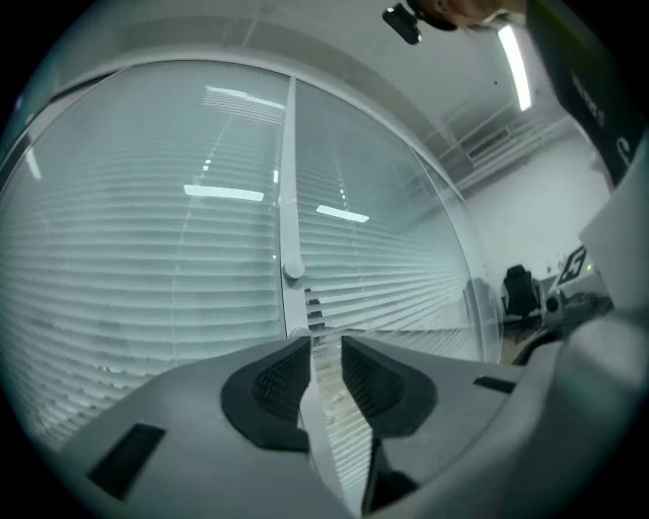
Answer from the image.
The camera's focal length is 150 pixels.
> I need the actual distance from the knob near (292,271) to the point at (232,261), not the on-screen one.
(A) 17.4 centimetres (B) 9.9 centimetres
B
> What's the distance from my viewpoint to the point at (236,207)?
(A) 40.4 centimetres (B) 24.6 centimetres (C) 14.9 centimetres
B
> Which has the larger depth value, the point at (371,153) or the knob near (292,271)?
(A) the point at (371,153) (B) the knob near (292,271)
A
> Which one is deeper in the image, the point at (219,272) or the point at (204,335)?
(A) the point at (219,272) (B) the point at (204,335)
A
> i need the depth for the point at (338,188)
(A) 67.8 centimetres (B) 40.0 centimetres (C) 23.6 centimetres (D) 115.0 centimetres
B
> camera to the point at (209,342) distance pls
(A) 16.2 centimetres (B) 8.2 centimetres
A
